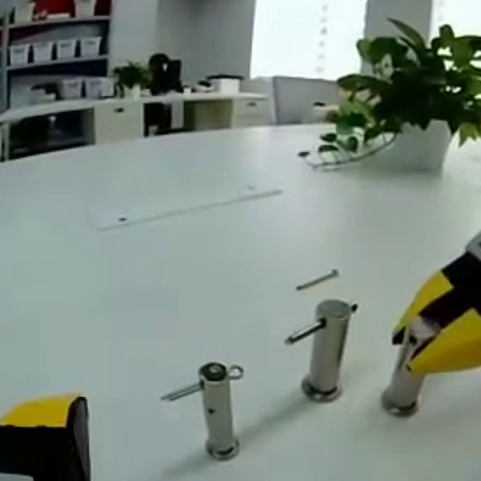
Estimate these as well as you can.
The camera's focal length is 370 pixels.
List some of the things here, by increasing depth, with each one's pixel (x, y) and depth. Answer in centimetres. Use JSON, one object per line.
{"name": "green potted plant", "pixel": [132, 77], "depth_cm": 290.1}
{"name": "white storage bin", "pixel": [18, 55], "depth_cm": 332.8}
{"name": "white storage bin", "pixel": [42, 53], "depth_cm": 352.8}
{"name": "white storage bin", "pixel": [90, 46], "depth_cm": 392.0}
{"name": "white storage bin", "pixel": [72, 88], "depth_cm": 398.2}
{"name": "white storage bin", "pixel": [97, 88], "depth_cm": 420.2}

